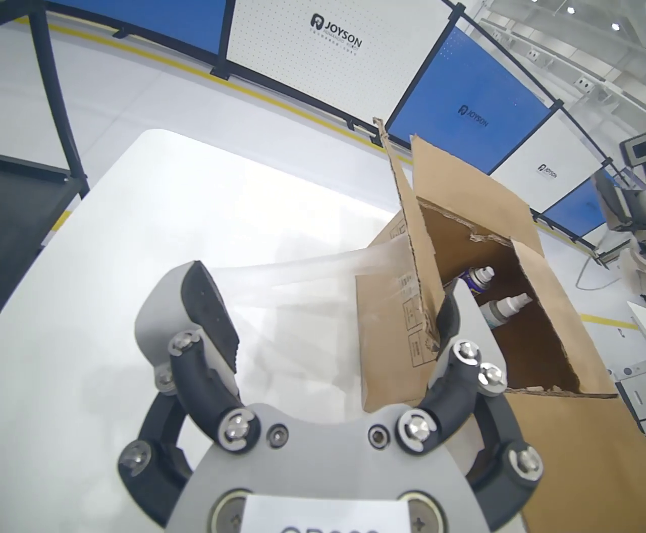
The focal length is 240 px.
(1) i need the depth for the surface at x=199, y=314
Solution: 8.9 cm.
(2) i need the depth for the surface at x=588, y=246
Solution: 398.7 cm.
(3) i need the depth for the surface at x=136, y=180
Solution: 33.4 cm.
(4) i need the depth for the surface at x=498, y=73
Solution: 197.9 cm.
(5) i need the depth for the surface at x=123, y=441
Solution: 19.3 cm.
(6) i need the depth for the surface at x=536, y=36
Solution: 218.0 cm.
